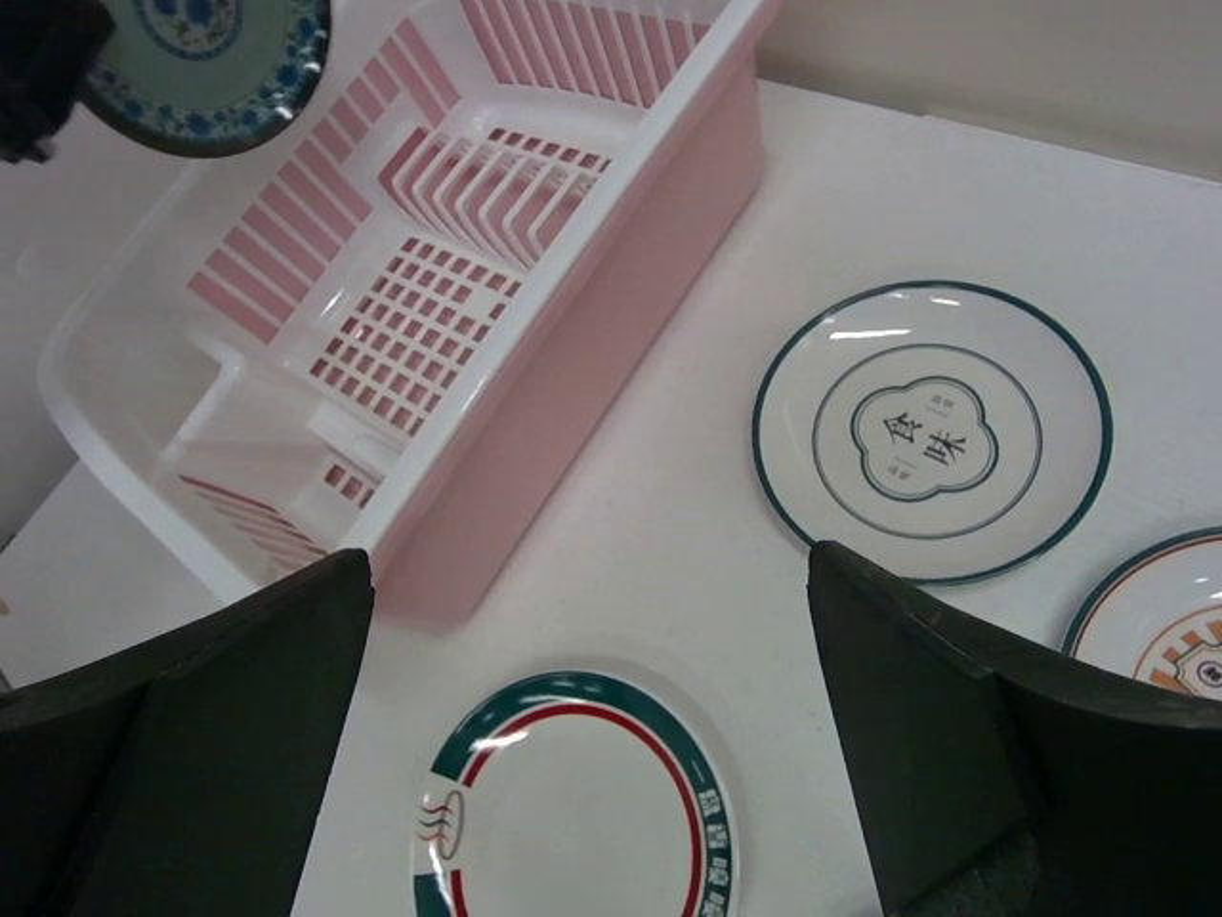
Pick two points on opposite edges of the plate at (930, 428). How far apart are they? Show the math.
Real size ≈ 17.9 cm
Edges: (770, 368), (1098, 487)
Size in the image = √((1098 − 770)² + (487 − 368)²) = 349 px
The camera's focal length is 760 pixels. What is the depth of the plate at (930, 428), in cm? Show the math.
Distance = focal length × real size / size in the image = 760 × 17.9 / 349 = 39.0 cm
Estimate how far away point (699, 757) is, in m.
0.374
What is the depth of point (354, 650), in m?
0.139
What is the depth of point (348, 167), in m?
0.563
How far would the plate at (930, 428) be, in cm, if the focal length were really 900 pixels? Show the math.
Distance = focal length × real size / size in the image = 900 × 17.9 / 349 = 46.2 cm
